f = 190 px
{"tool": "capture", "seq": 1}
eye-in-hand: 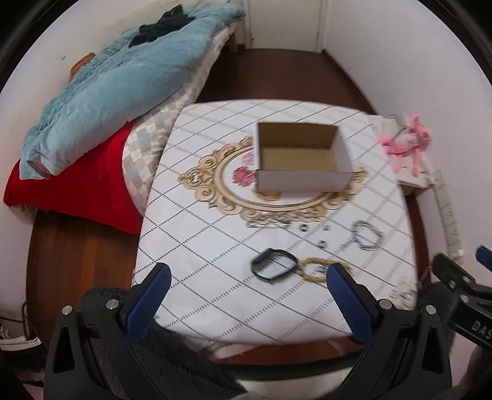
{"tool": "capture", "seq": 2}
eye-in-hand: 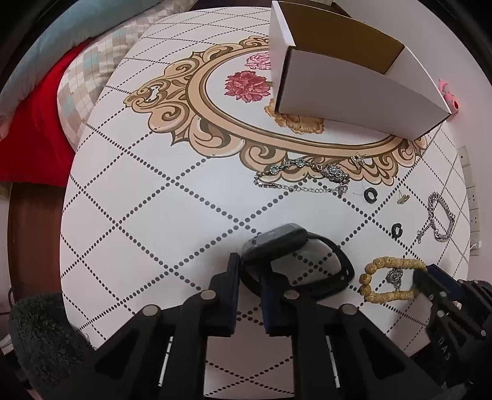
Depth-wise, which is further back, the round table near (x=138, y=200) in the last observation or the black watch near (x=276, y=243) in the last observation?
The round table is further away.
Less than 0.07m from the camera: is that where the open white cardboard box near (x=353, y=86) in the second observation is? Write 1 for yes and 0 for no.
0
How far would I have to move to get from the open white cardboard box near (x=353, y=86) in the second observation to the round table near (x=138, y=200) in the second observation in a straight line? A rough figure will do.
I'd say 0.19m.
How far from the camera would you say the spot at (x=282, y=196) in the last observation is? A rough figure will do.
0.13m or so.
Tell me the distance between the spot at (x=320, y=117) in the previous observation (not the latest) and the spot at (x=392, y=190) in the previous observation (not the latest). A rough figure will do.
About 0.26m.
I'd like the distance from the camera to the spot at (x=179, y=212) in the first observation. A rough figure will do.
0.34m, roughly.
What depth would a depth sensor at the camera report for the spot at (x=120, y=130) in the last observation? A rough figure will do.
Around 0.14m.
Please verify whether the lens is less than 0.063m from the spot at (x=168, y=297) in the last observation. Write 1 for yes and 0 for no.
0
